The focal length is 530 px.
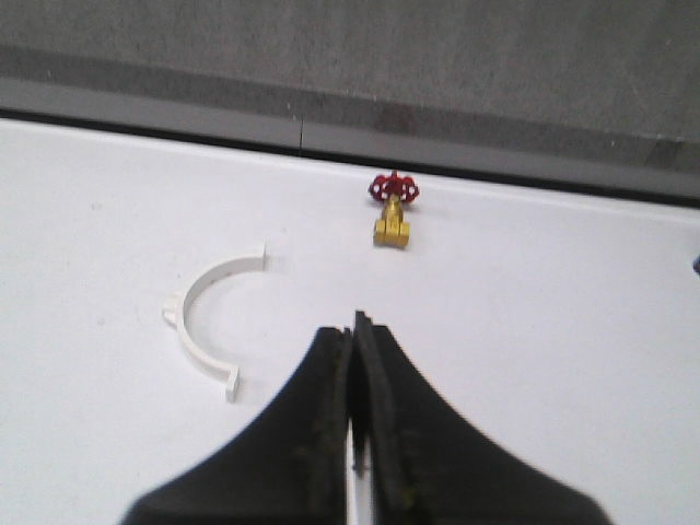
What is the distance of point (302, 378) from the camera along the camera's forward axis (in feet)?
0.317

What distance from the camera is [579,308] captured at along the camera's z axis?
0.505m

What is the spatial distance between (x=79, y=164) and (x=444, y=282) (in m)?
0.396

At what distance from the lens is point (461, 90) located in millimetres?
550

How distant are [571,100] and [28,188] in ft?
1.812

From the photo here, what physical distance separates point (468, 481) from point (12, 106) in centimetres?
68.7

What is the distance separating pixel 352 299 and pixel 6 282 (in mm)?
296

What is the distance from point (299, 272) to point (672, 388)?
13.18 inches

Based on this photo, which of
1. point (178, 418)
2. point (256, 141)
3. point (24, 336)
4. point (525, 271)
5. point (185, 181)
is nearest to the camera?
point (178, 418)

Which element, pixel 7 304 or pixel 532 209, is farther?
pixel 532 209

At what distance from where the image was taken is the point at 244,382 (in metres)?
0.420

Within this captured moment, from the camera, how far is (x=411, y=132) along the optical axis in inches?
22.96

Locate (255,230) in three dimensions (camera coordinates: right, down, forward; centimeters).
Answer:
(-9.5, -0.8, 53.0)

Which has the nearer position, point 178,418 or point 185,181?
point 178,418

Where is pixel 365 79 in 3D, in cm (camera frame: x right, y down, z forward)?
(1.5, -16.2, 54.7)

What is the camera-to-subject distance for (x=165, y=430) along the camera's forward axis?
1.273ft

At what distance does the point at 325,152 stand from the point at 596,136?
0.291 m

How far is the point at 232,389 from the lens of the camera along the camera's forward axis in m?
0.403

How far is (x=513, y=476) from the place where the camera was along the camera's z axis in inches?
2.59

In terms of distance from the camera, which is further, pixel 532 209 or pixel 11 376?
pixel 532 209

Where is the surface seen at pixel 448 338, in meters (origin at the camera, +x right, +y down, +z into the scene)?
(0.085, 0.087, 0.468)

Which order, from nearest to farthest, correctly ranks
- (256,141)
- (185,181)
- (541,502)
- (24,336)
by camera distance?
(541,502) → (24,336) → (185,181) → (256,141)

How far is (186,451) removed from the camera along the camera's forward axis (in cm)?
37.9
